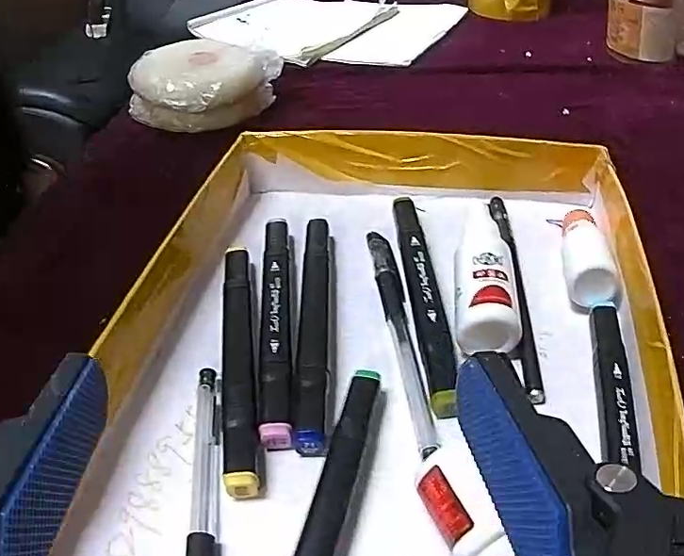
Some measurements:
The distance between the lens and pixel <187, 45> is 472 millimetres.
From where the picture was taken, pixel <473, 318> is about 251 millimetres away.
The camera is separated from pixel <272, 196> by 371 millimetres.
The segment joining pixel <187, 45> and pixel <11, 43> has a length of 1147 millimetres.
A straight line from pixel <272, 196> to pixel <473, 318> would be 173 millimetres long.
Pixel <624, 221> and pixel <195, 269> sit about 228 millimetres from each other.
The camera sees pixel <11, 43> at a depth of 1261 millimetres.
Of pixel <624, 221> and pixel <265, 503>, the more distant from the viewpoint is pixel <624, 221>.
